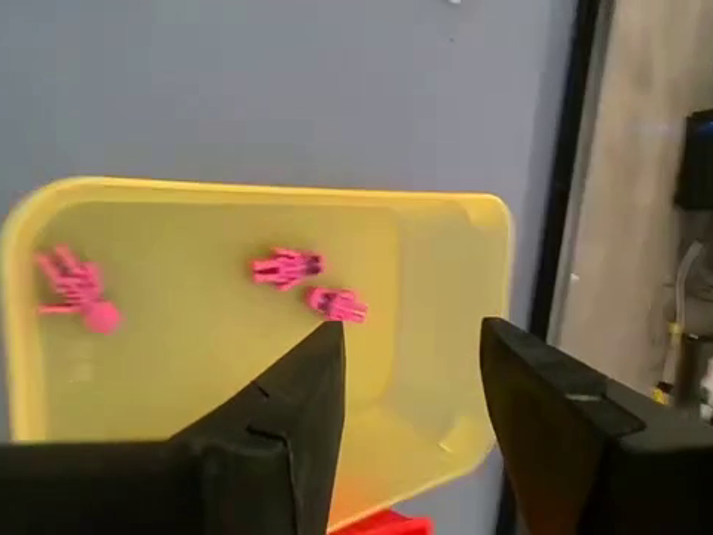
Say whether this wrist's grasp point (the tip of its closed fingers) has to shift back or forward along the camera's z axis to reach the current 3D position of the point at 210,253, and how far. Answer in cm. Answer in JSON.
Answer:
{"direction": "forward", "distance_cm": 9.4}

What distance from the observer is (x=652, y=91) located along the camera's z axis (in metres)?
1.926

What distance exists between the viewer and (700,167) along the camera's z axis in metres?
2.173

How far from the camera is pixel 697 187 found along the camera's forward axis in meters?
2.193

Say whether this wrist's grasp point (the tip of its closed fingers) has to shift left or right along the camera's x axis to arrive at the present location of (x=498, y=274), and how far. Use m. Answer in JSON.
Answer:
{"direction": "right", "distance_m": 0.052}

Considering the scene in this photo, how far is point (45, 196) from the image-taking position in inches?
4.50

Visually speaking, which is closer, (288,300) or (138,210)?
(138,210)

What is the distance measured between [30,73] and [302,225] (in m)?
0.115

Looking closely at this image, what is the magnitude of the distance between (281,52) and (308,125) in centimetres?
3.3

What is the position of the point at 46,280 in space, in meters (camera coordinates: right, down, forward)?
(-0.106, 0.004, 0.166)

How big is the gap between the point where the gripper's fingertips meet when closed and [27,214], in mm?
94

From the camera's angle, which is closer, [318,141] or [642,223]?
[318,141]

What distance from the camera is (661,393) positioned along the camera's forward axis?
2.371m

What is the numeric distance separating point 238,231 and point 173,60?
2.79 inches

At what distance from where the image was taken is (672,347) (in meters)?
2.358

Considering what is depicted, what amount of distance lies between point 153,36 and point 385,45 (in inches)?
4.41

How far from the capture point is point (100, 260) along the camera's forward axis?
17.9 cm

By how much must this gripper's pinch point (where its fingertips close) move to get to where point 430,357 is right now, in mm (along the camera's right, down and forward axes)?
(27, 29, 145)

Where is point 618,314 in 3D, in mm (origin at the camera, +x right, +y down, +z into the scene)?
(1104, 197, 2013)

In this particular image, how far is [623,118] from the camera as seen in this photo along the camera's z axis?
71.83 inches

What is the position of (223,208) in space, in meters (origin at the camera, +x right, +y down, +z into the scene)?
(-0.056, -0.025, 0.204)

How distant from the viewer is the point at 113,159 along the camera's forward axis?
17.9cm

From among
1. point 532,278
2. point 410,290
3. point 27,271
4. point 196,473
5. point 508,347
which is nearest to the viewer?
point 196,473

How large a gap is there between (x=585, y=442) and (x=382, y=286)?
0.197 m

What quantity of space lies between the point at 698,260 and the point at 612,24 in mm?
2577

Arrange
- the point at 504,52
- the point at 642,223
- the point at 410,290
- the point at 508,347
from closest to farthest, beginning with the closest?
the point at 508,347
the point at 410,290
the point at 504,52
the point at 642,223
